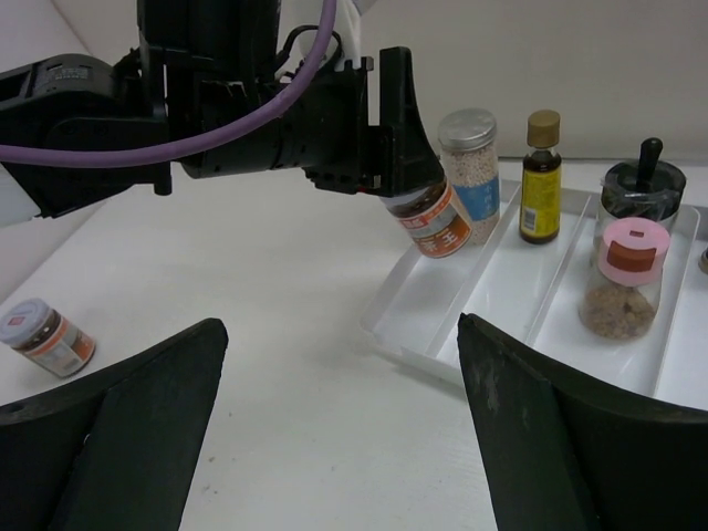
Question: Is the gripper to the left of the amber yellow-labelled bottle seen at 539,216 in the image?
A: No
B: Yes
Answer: B

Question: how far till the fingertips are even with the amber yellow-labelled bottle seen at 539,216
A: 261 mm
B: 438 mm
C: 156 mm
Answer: A

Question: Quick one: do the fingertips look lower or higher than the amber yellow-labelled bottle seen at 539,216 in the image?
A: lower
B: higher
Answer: A

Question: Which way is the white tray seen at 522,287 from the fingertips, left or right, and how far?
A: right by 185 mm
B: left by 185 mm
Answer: A

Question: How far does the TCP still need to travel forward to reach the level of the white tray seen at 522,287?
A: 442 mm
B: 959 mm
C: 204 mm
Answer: C

